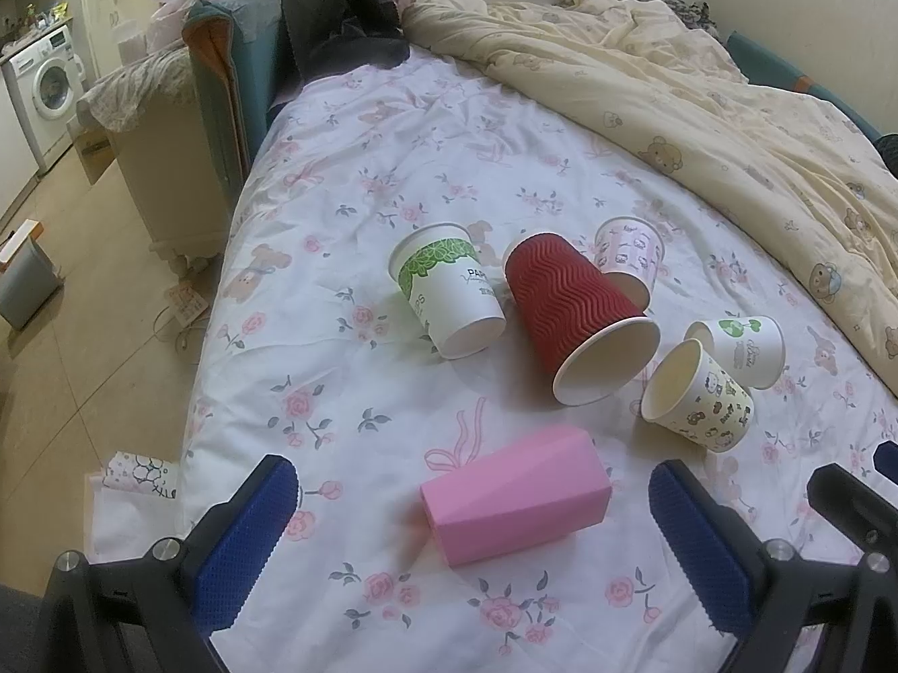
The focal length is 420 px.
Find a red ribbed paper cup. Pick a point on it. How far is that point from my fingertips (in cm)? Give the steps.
Where the fingertips would meet: pixel (471, 450), depth ≈ 13.1 cm
Red ribbed paper cup: pixel (590, 337), depth ≈ 24.5 cm
Ahead = object depth − fingertip depth = 24.5 − 13.1 = 11.4 cm
Right of the fingertips ≈ 7.2 cm
Down from the fingertips ≈ -3.8 cm
Total distance = √(ahead² + right² + down²) = √(11.4² + 7.2² + (-3.8)²) = 14.0 cm
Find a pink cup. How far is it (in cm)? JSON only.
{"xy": [628, 257], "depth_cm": 32.1}
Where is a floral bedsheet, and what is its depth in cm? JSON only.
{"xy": [549, 655], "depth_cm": 18.5}
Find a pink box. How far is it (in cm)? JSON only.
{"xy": [542, 488], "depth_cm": 20.2}
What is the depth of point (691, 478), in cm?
9.3
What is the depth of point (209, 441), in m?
0.22
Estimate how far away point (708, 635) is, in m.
0.19
